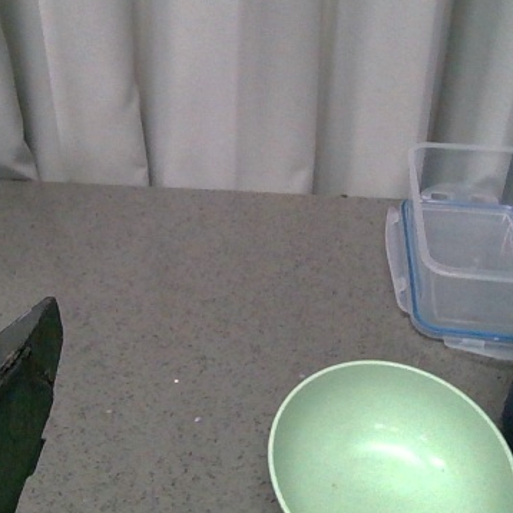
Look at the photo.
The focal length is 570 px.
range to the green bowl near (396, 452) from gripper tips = 0.31 metres
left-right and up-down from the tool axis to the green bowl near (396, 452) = right by 0.09 metres; down by 0.26 metres
